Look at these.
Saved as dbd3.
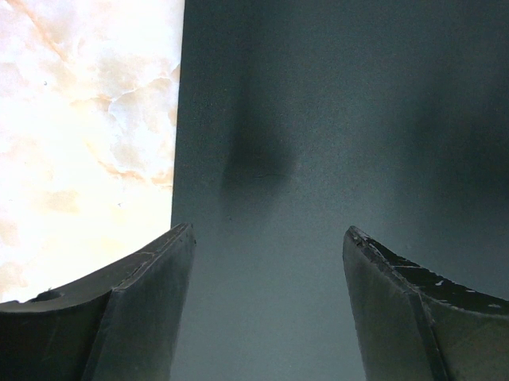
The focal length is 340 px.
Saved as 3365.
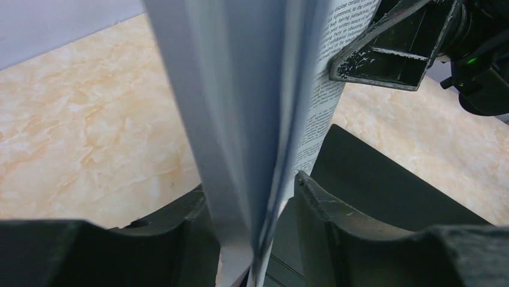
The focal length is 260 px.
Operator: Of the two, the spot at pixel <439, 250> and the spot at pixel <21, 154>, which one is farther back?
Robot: the spot at pixel <21, 154>
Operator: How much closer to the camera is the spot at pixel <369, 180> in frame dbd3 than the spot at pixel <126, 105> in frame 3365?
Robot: 15.0 centimetres
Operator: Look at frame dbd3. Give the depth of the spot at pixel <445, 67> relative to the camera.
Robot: approximately 17.5 centimetres
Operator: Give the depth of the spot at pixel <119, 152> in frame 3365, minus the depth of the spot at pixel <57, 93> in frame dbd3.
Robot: 14.4 centimetres
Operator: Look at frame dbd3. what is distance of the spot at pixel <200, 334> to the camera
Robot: approximately 21.8 centimetres
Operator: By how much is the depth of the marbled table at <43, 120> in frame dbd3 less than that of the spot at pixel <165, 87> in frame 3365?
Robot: 21.1 centimetres
